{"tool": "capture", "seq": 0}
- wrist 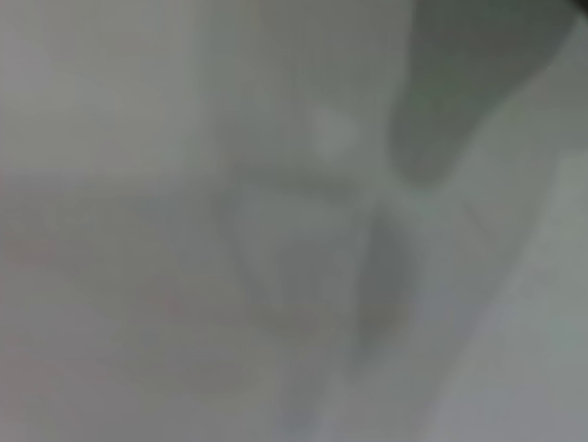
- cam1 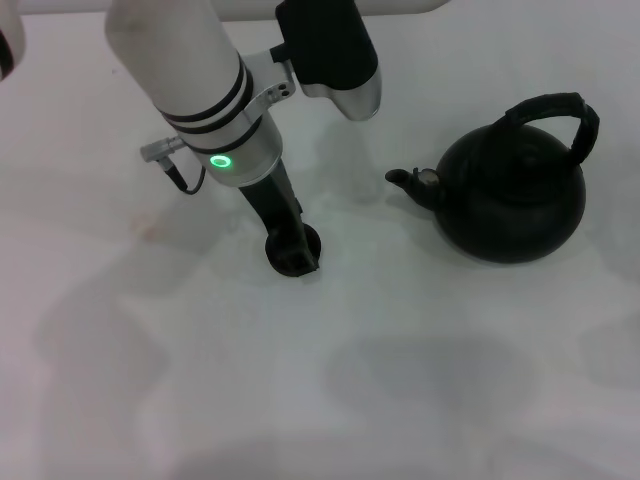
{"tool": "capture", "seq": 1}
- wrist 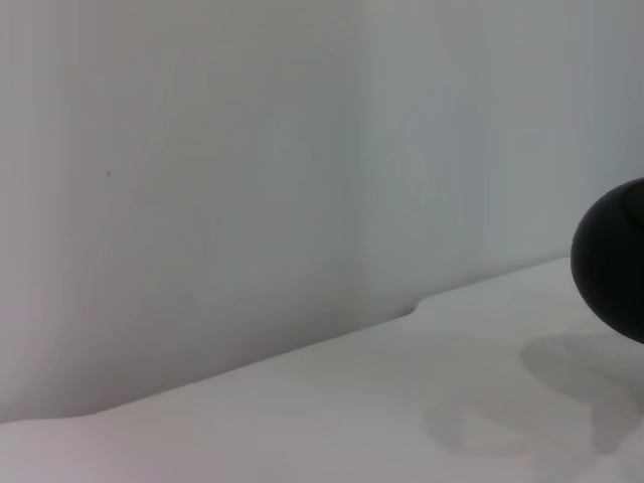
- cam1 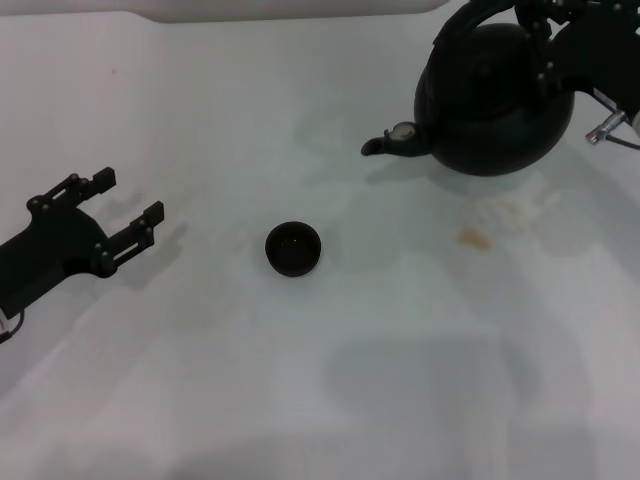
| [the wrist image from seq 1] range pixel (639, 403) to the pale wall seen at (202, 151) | 36.0 cm |
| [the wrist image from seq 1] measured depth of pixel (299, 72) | 50.6 cm |
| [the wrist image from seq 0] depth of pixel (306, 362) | 23.5 cm |
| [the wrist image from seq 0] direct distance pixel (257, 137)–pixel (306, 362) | 4.3 cm |
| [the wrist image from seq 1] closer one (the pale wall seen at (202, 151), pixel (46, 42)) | pixel (46, 42) |
